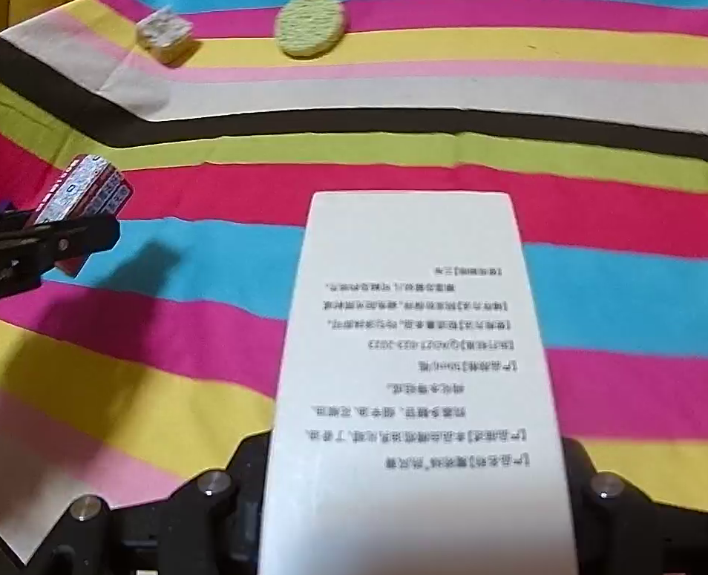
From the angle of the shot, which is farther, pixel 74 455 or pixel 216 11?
pixel 216 11

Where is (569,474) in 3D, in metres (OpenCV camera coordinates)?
(0.042, 0.038, 0.079)

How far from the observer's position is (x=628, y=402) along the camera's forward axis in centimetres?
15.7

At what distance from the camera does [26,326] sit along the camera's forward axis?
0.837 ft

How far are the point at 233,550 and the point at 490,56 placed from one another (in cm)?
42.5

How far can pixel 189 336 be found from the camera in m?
0.222

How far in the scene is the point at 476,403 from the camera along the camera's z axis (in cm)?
7.9

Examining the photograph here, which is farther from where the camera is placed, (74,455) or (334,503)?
(74,455)

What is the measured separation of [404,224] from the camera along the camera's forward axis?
104mm

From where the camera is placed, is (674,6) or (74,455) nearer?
(74,455)

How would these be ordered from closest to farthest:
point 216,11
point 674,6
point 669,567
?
point 669,567 < point 674,6 < point 216,11

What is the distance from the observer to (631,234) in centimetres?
21.6

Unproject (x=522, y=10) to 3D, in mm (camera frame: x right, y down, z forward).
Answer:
(159, -277, 372)

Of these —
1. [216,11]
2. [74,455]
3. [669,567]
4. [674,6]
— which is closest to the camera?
[669,567]

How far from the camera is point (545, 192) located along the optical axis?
250 millimetres

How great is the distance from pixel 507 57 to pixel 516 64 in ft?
0.047

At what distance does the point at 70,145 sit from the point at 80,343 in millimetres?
266

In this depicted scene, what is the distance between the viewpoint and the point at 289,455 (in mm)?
77

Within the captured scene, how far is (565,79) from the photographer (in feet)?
1.104

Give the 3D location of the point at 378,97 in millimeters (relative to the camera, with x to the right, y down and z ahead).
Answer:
(18, -163, 371)

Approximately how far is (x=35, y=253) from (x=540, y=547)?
0.205 m

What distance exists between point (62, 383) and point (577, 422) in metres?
0.258

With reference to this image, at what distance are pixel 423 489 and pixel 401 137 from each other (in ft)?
0.933
